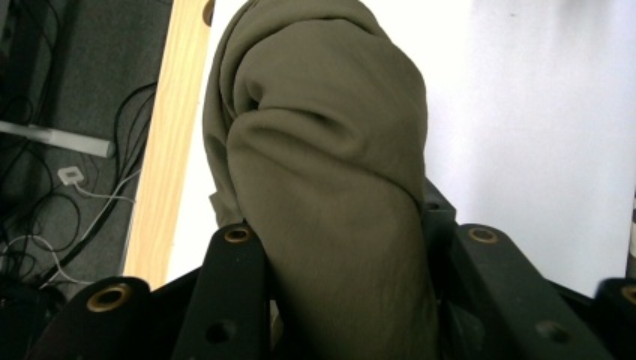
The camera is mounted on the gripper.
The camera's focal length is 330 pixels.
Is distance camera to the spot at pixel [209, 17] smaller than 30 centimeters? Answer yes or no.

no

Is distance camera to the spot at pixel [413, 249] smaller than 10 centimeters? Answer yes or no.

yes

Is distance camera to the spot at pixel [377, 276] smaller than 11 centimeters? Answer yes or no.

yes

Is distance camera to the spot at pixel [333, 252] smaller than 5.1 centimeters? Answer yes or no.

no

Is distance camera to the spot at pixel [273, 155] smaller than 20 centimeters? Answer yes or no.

yes

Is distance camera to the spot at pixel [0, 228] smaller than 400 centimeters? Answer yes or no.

yes

